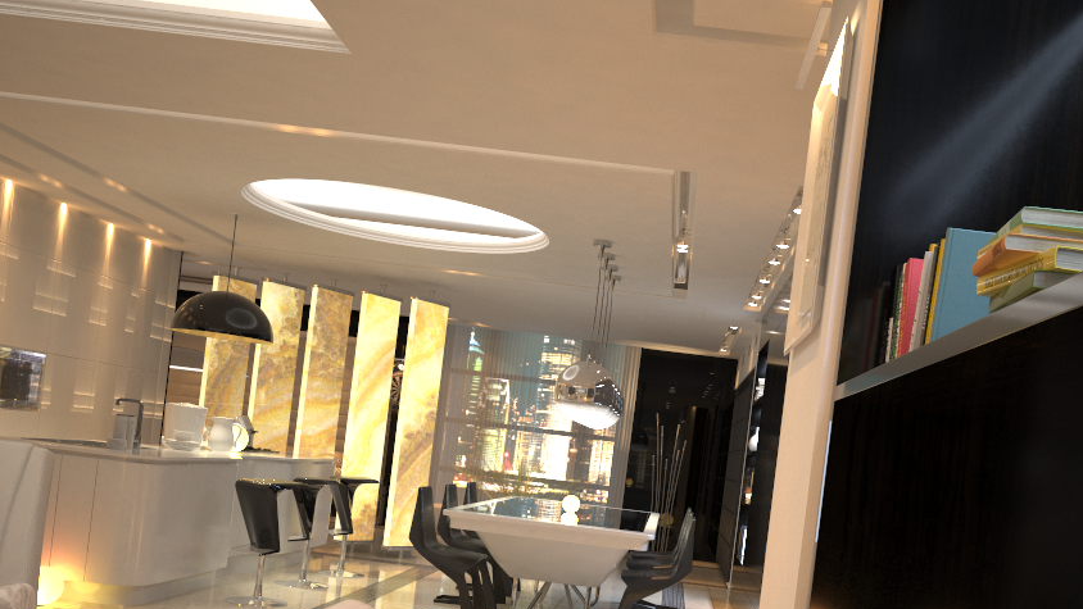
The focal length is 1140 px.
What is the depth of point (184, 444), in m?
7.93
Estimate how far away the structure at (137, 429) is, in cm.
711.4
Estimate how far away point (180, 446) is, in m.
7.93
